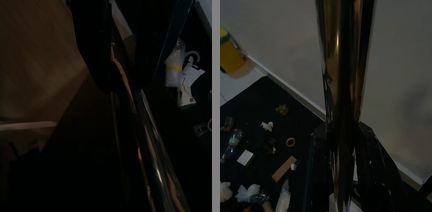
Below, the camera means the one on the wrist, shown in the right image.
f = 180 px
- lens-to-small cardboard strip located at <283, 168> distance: 80.2 cm
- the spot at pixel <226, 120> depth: 100.1 cm
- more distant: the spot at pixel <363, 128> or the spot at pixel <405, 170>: the spot at pixel <405, 170>
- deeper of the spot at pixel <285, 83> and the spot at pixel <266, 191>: the spot at pixel <285, 83>
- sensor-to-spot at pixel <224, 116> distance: 104.5 cm
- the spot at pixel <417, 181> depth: 62.4 cm
